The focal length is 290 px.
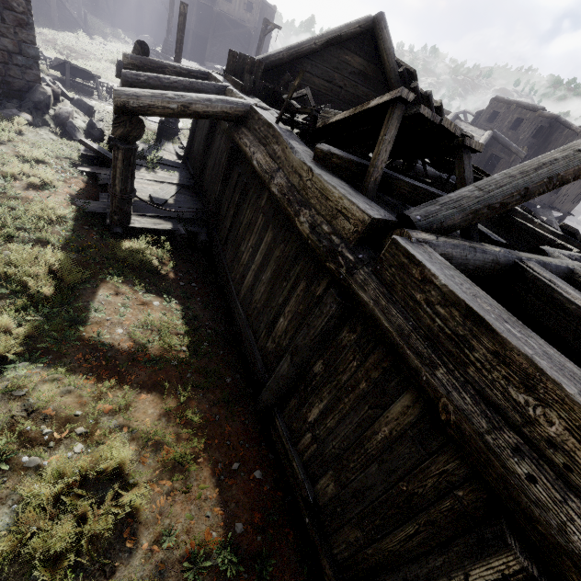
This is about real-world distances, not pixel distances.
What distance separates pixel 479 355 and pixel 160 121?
13488 mm

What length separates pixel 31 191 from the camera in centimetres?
626

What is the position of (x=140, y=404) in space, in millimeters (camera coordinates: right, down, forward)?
(-2005, 1526, 3926)

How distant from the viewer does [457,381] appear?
2.14 metres

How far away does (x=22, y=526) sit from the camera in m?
2.52

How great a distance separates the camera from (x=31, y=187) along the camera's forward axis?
6.36 m

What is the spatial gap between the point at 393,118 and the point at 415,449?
3.53 meters

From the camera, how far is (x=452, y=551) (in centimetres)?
207

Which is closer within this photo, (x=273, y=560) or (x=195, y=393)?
(x=273, y=560)

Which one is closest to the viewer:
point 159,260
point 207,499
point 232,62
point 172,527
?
point 172,527

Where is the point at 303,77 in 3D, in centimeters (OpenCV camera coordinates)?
(46, -734, 1013)

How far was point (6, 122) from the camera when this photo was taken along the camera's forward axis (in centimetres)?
808

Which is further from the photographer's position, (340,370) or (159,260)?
(159,260)

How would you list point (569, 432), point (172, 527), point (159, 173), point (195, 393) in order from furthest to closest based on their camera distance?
point (159, 173) → point (195, 393) → point (172, 527) → point (569, 432)

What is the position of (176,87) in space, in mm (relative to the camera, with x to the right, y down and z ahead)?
(-2730, -4869, 7050)

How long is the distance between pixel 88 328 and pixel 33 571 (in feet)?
9.65

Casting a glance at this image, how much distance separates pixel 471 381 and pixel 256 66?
10.00 m

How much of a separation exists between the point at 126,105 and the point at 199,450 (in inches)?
225

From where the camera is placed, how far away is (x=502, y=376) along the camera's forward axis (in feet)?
6.29

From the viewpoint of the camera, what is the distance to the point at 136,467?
327 cm

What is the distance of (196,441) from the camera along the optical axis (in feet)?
12.4

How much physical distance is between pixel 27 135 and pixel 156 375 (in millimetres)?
8926

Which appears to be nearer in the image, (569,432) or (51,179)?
(569,432)
